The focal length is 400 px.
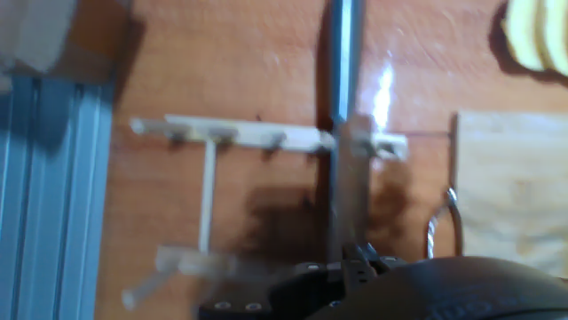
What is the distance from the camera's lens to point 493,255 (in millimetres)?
338

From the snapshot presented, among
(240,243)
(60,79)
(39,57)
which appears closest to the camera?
(39,57)

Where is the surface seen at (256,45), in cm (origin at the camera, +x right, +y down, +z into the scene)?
(-3.0, -10.6, 36.6)

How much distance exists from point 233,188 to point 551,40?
28.8cm

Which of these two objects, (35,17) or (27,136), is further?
(27,136)

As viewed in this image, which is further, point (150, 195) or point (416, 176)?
point (150, 195)

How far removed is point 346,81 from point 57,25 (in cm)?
18.3

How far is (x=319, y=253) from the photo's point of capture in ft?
1.21

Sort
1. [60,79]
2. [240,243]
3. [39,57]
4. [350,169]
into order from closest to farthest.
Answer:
[39,57] < [350,169] < [60,79] < [240,243]

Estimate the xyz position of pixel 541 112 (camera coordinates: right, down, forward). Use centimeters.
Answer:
(21.6, -4.2, 34.5)

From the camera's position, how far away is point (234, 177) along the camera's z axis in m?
0.37

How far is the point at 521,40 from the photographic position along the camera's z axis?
318mm

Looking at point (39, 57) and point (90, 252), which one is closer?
point (39, 57)

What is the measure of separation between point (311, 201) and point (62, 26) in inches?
9.13

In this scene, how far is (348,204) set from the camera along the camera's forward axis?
11.70 inches

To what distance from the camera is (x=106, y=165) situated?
0.39m

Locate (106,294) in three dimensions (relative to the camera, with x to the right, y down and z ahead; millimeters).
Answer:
(-176, 128, 389)

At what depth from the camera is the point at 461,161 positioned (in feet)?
1.10

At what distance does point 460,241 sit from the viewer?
0.34 metres

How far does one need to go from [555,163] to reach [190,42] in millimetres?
331

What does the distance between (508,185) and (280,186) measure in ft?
0.63

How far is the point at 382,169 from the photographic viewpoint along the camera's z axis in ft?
1.18

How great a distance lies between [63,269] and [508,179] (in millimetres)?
417
